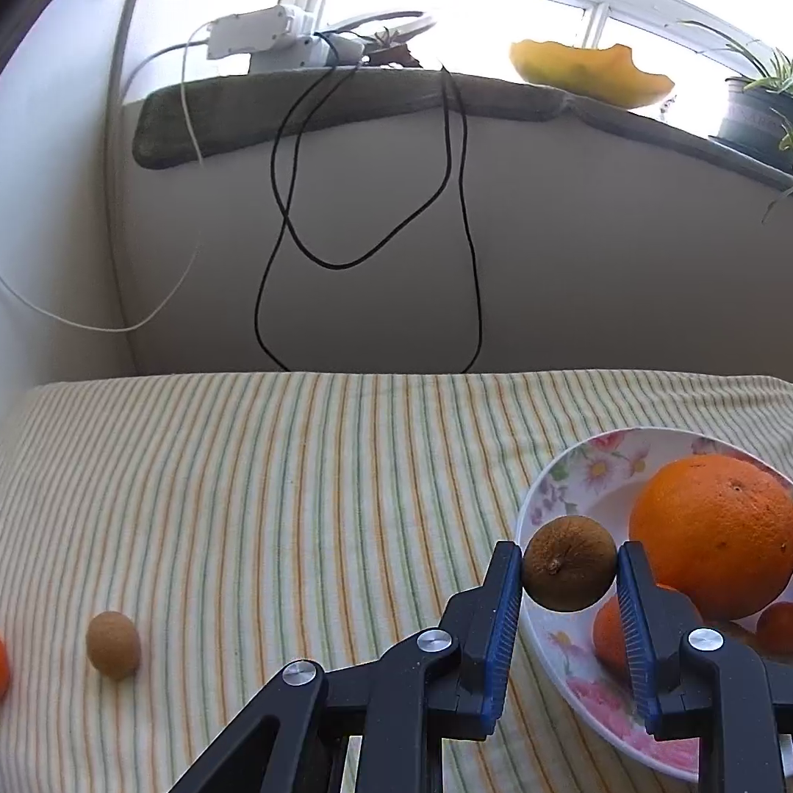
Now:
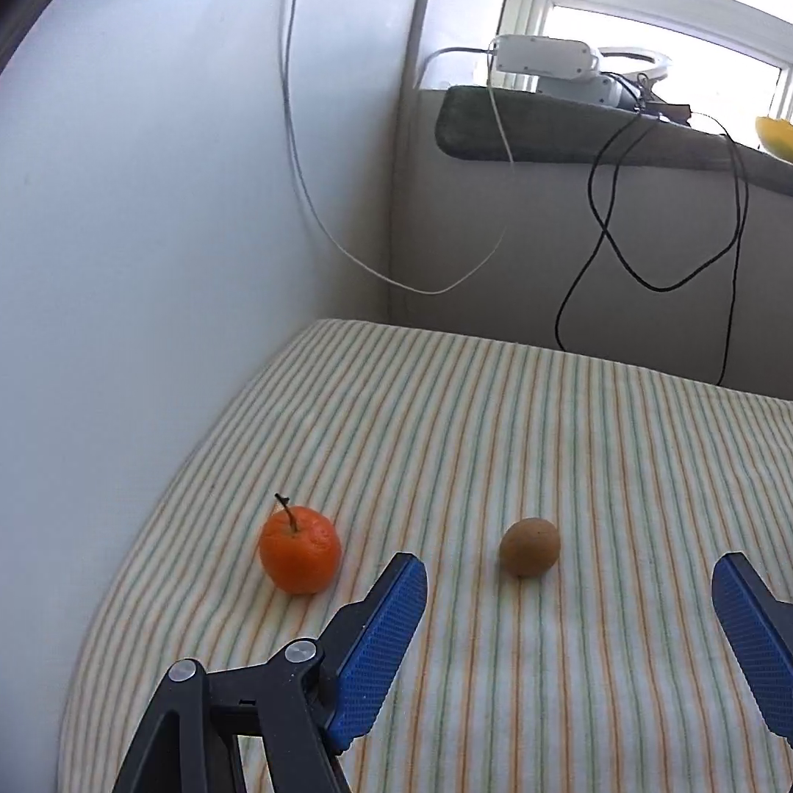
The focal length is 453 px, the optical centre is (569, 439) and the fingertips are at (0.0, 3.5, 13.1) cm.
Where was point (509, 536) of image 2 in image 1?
[90, 636]
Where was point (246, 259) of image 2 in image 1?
out of view
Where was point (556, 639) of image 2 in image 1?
[149, 753]
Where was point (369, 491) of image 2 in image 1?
[24, 584]
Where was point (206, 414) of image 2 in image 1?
out of view
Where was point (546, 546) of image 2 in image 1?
[116, 644]
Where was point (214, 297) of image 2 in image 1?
out of view
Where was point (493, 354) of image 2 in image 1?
[143, 395]
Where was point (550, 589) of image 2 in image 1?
[142, 691]
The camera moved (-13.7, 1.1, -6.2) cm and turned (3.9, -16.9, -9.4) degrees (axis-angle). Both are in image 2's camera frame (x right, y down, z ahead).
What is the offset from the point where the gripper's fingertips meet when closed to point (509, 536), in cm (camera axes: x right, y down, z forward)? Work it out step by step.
In image 1: (90, 636)
Lens distortion: too large to triangulate
Depth ≈ 19.0 cm
Right of the camera ≈ -2.6 cm
Down from the camera ≈ 4.2 cm
Offset = (right, down, depth) - fingertips = (-2.6, 4.2, 19.0) - (0.0, 3.5, 13.1) = (-2.6, 0.7, 5.9) cm
Between the fingers? no
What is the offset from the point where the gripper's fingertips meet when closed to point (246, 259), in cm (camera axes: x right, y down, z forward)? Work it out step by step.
In image 1: out of view, so can't triangulate
Depth ≈ 21.5 cm
Right of the camera ≈ -20.4 cm
Down from the camera ≈ -11.4 cm
Offset = (right, down, depth) - fingertips = (-20.4, -11.4, 21.5) - (0.0, 3.5, 13.1) = (-20.4, -14.9, 8.4) cm
Between the fingers? no
